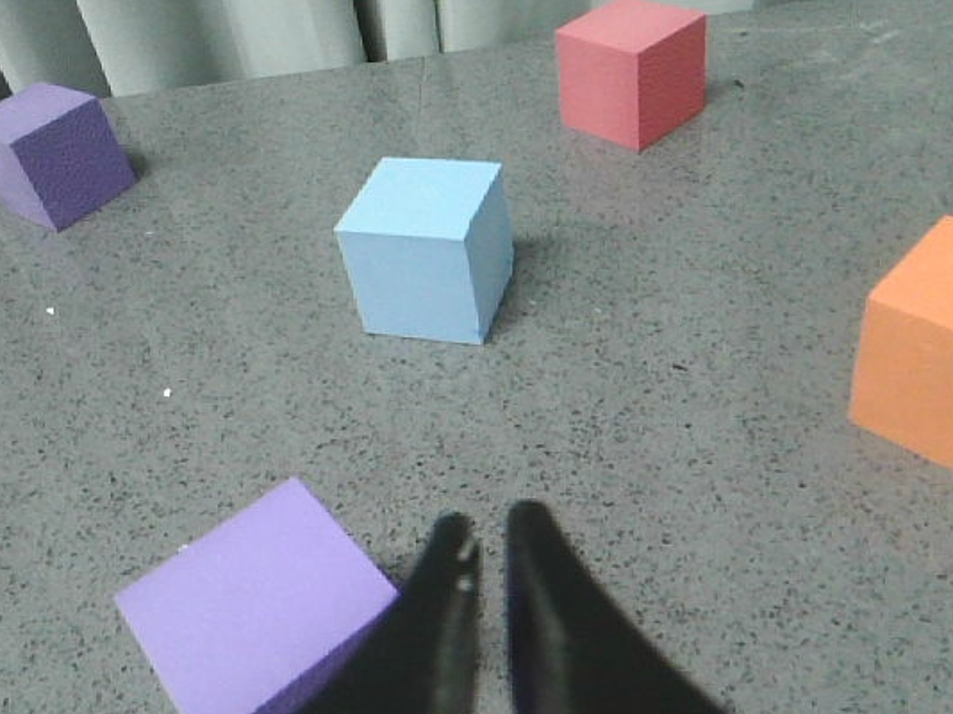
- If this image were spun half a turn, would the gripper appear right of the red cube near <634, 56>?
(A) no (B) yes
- B
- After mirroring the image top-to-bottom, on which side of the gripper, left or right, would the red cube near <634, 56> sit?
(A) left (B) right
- B
